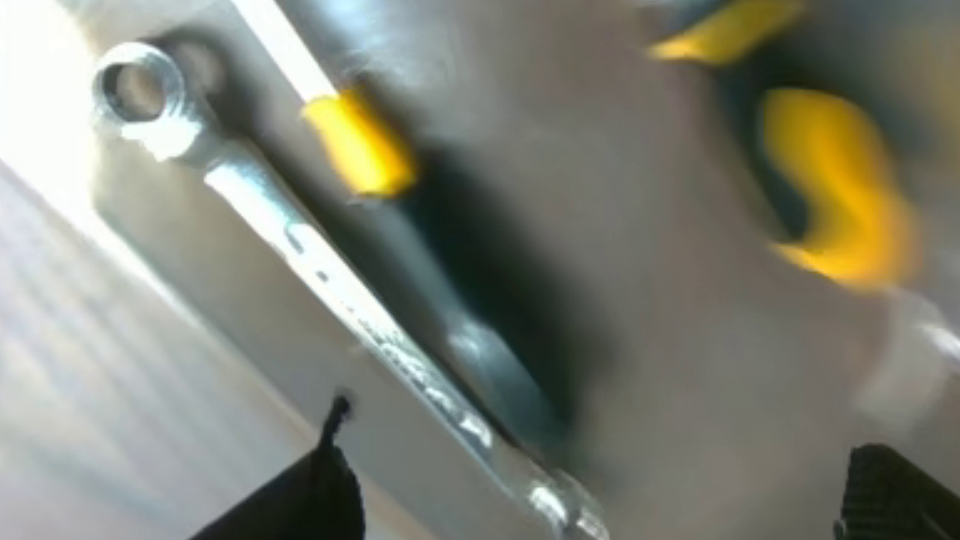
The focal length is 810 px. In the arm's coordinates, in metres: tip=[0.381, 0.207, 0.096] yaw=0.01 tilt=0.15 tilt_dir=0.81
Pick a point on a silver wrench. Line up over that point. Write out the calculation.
Silver wrench: at (175, 130)
Where the gripper would land: (553, 219)
Gap right in the image ≈ -0.083 m
Gap up in the image ≈ 0.025 m
Image right, in the arm's axes = (cos(yaw), sin(yaw)) = (cos(0.01), sin(0.01)) = (1.000, 0.010)
Image up, in the arm's axes = (-sin(yaw), cos(yaw)) = (-0.010, 1.000)
Move = gap right × image right + gap up × image up = -0.083 × (1.000, 0.010) + 0.025 × (-0.010, 1.000) = (-0.083, 0.024) m
Goal = tip + move = (0.381, 0.207) + (-0.083, 0.024) = (0.298, 0.231) m
Distance to move = √((-0.083)² + 0.024²) = 0.086 m
Lined up already (within 0.02 m)? 0.086 ≥ 0.02, so no
